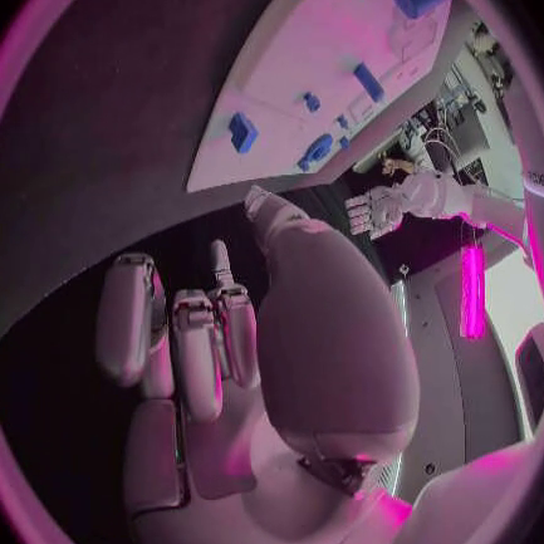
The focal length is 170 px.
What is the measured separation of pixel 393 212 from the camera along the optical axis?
37.3 cm

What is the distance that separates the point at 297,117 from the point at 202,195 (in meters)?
0.15

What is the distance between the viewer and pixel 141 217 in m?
0.15

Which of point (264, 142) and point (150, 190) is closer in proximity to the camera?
point (150, 190)

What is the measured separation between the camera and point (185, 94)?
0.08 m

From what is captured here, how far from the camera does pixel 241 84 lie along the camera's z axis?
95mm

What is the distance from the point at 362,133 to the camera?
1.195ft

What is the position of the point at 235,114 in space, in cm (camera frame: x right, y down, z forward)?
(-3.0, -10.8, 11.9)

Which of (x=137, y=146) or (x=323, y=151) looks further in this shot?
(x=323, y=151)

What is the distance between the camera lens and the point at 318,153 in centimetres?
28.0

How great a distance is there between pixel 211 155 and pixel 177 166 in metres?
0.04

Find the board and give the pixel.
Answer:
[334, 47]

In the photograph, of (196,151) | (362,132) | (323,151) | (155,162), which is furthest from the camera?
(362,132)

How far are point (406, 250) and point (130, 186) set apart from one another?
3216mm

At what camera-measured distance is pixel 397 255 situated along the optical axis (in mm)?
2364

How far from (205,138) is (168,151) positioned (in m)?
0.03

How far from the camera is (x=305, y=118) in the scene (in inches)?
7.33

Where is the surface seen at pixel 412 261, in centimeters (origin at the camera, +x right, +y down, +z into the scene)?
(236.4, -13.9, 227.5)
